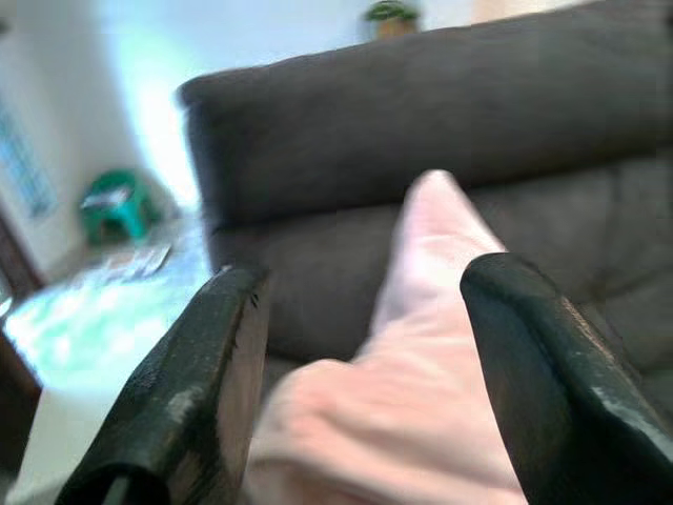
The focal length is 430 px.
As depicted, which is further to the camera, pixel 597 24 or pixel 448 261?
pixel 597 24

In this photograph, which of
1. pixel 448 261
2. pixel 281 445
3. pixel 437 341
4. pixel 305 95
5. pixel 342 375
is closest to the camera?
pixel 281 445

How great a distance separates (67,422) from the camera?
824mm

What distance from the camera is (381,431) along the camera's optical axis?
0.644 feet

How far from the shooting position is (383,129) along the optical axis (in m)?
0.517

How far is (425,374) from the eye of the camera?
23.3 centimetres

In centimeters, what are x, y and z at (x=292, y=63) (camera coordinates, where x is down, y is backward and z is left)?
(-22.8, -52.3, 5.6)

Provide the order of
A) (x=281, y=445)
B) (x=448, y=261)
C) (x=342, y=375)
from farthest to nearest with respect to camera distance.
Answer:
1. (x=448, y=261)
2. (x=342, y=375)
3. (x=281, y=445)

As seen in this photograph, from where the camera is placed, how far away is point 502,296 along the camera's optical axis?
8.0 cm

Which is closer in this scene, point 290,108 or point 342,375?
point 342,375

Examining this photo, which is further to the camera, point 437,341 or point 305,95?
point 305,95

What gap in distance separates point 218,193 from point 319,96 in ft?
0.578

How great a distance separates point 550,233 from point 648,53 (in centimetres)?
25.5

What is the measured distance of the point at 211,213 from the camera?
1.874 feet

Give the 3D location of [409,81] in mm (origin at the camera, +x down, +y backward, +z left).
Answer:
(-203, -515, -86)

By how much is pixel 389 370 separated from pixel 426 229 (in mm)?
189

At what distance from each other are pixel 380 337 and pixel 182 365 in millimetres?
222

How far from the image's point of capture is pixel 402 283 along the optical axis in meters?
0.348

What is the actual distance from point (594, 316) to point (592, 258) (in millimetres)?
82

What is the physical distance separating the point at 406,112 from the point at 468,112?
77mm

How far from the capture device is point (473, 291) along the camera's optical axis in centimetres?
9.7

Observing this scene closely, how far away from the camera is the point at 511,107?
0.524 metres

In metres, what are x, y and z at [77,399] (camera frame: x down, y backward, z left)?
(0.311, -0.880, 0.542)
